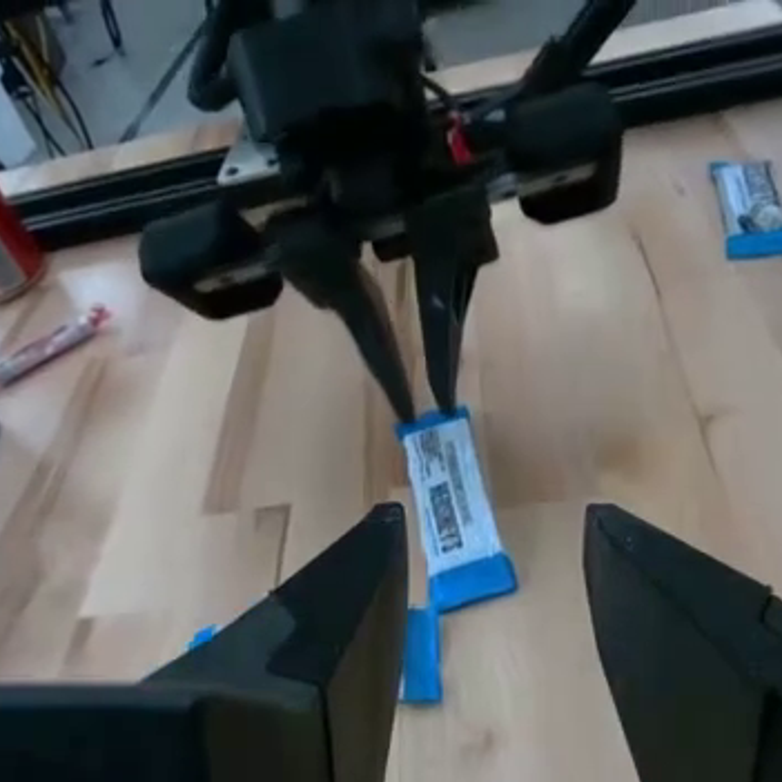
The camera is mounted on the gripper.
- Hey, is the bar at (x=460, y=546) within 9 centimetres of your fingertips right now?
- nope
